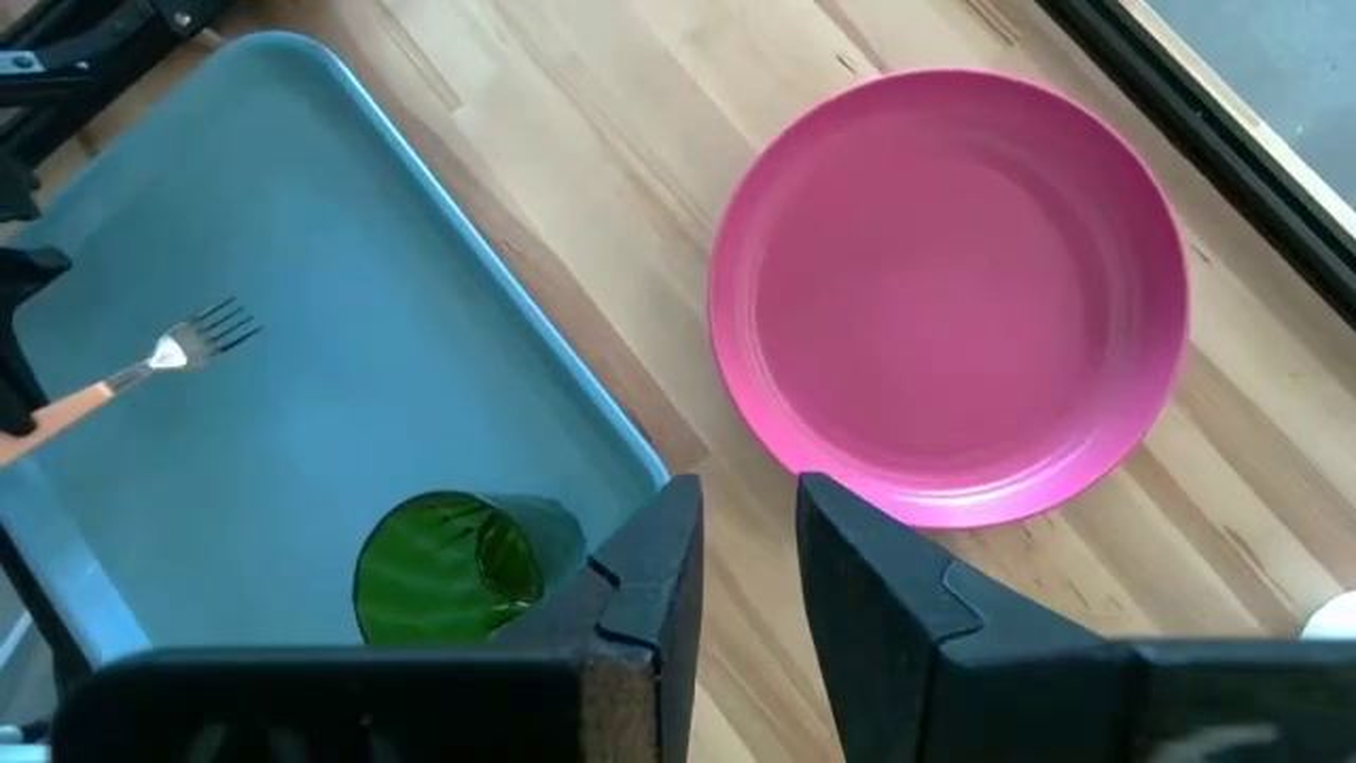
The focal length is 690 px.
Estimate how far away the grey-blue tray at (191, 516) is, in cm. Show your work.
Actual size ≈ 36.8 cm
Opposite edges: (42, 591), (482, 239)
Apparent size = √((482 - 42)² + (591 - 239)²) = 563 px
Depth = focal length · actual size / apparent size = 690 · 36.8 / 563 = 45.1 cm
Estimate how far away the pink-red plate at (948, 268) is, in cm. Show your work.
Actual size ≈ 25.0 cm
Opposite edges: (735, 193), (1167, 396)
Apparent size = √((1167 - 735)² + (396 - 193)²) = 477 px
Depth = focal length · actual size / apparent size = 690 · 25.0 / 477 = 36.2 cm
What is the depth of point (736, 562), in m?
0.40
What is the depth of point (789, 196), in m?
0.40
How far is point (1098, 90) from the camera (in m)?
0.40
